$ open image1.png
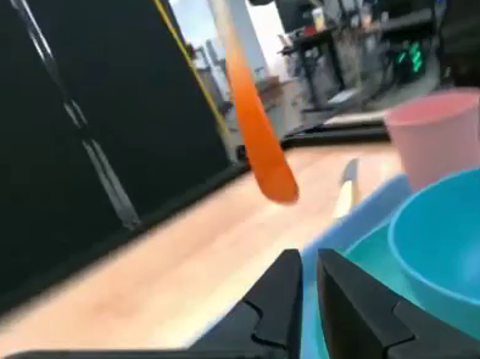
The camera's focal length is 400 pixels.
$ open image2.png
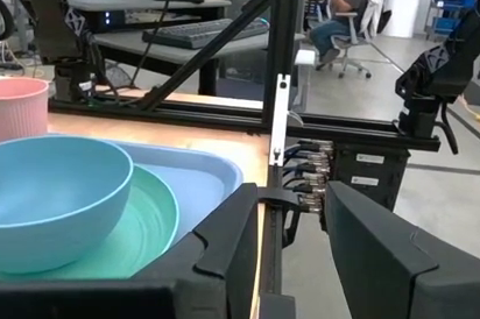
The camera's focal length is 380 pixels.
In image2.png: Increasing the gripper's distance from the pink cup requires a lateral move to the right.
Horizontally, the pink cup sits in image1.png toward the right.
